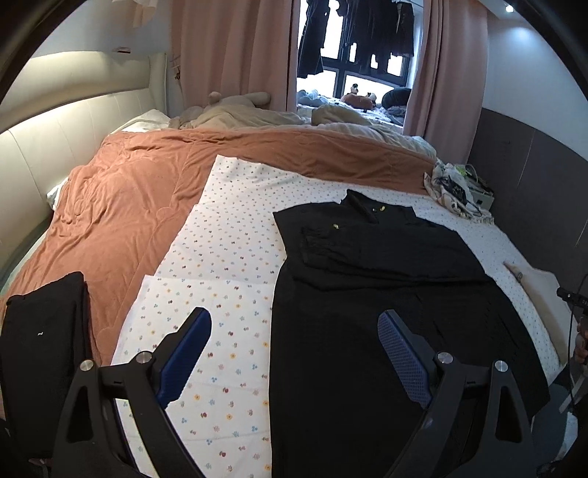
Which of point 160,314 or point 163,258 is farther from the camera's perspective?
point 163,258

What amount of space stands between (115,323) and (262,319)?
0.25 metres

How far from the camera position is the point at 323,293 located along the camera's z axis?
36.9 centimetres

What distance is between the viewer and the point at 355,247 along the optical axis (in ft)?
1.55

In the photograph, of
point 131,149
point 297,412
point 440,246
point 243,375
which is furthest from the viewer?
point 131,149

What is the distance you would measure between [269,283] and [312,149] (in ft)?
1.96

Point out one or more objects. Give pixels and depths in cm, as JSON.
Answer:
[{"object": "white flower-print sheet", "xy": [228, 257], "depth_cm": 43.5}, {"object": "black garment", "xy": [368, 294], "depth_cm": 37.1}, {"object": "orange blanket", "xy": [129, 205], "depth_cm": 51.3}]

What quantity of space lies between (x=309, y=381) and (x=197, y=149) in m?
0.76

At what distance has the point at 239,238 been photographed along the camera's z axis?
0.49m

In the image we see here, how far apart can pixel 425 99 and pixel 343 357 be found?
1847 millimetres

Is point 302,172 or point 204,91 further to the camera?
point 204,91

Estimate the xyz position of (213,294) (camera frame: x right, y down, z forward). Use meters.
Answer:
(-0.130, 0.078, 0.356)

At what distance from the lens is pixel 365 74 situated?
5.943 feet

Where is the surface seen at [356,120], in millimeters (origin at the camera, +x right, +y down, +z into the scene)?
(355, -696, 1062)

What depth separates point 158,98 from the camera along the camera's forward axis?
1.10 m

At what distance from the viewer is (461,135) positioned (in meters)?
1.39

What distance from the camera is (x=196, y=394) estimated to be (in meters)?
0.22

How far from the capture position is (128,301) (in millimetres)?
312
